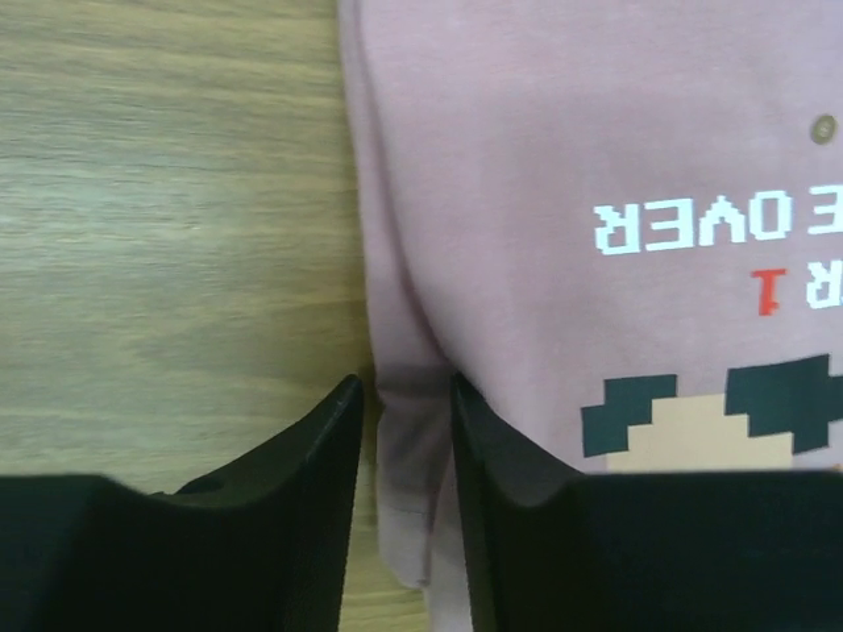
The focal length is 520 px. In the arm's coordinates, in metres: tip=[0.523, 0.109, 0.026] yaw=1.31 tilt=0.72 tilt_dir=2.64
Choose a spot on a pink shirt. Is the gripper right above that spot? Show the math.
Pink shirt: at (527, 133)
Where the gripper would land: (402, 384)
Offset right in the image ≈ 0.034 m
Offset up in the image ≈ 0.070 m
Image right, in the arm's axes = (cos(yaw), sin(yaw)) = (cos(1.31), sin(1.31)) = (0.258, 0.966)
Image up, in the arm's axes = (-sin(yaw), cos(yaw)) = (-0.966, 0.258)
Move = offset right × image right + offset up × image up = 0.034 × (0.258, 0.966) + 0.070 × (-0.966, 0.258) = (-0.059, 0.051) m
Target = tip + move = (0.523, 0.109) + (-0.059, 0.051) = (0.464, 0.160) m
Length of the move = √((-0.059)² + 0.051²) = 0.078 m
Lined up (within 0.02 m)? 0.078 ≥ 0.02, so no
